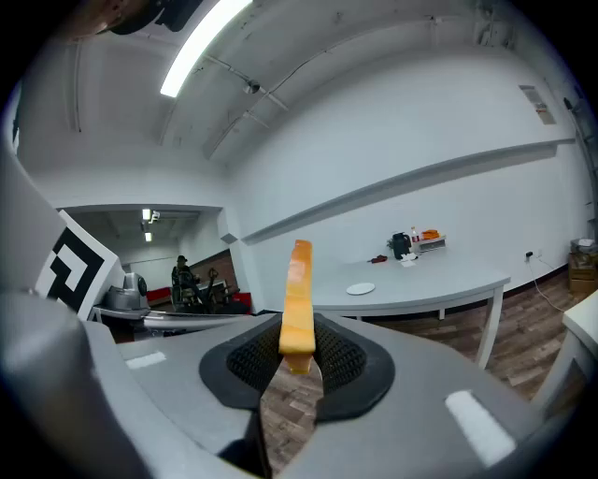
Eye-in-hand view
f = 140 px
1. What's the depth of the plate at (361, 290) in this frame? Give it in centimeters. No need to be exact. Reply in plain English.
The camera is separated from the plate at (361, 290) by 68 cm.
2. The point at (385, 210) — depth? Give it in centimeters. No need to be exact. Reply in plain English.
From where the picture was taken, the point at (385, 210) is about 124 cm away.
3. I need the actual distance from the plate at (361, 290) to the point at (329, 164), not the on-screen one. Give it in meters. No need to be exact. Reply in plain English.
Measured point to point, the plate at (361, 290) and the point at (329, 164) are 1.28 m apart.
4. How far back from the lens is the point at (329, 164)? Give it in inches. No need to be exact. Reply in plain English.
In camera coordinates, the point at (329, 164) has a depth of 54 in.
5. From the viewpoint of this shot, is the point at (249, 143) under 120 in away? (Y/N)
Y
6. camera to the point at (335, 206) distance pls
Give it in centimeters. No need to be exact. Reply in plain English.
Relative to the camera, the point at (335, 206) sits at a depth of 153 cm.
